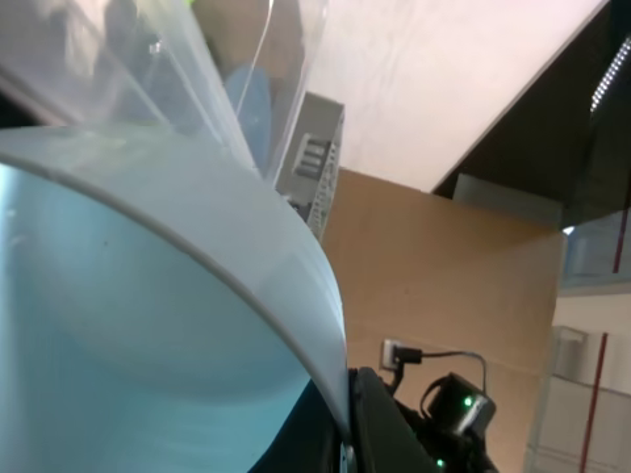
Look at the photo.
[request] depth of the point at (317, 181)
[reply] It's about 23.9 inches away.
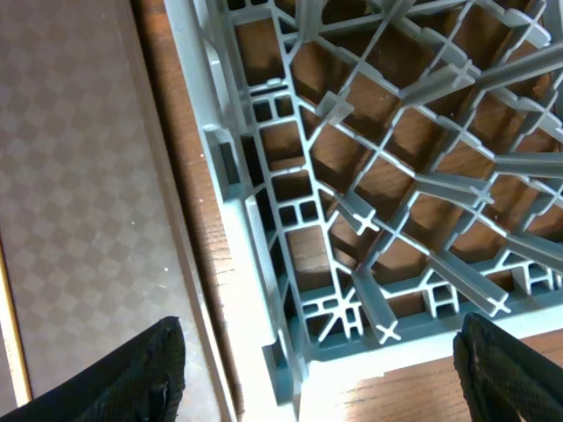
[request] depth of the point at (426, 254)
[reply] It's about 9.6 inches away.
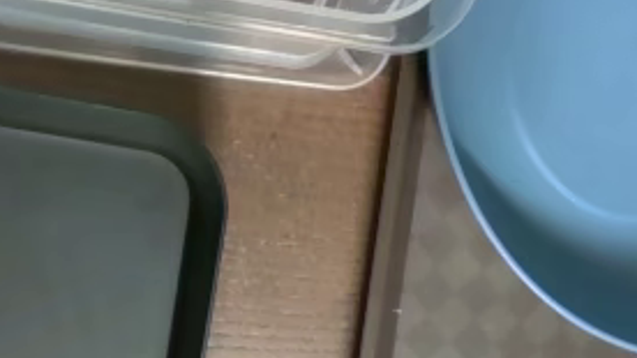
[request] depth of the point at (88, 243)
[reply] It's about 9.7 inches away.
